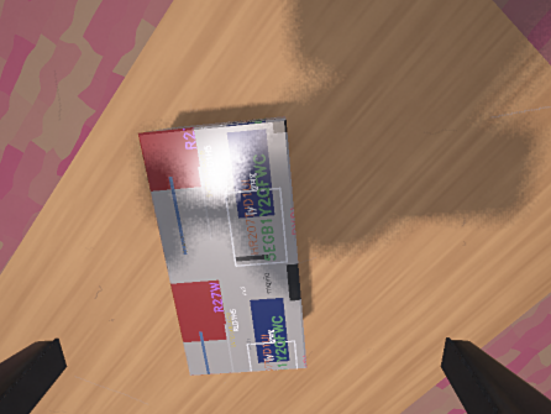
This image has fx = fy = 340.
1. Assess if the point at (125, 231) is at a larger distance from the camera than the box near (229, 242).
Yes
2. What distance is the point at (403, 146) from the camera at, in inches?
6.2 inches
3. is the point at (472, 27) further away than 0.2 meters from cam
No
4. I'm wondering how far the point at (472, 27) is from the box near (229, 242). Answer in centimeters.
13.3 centimeters
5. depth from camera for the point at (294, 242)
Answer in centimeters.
13.3 centimeters
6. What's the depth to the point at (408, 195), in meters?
0.165 meters
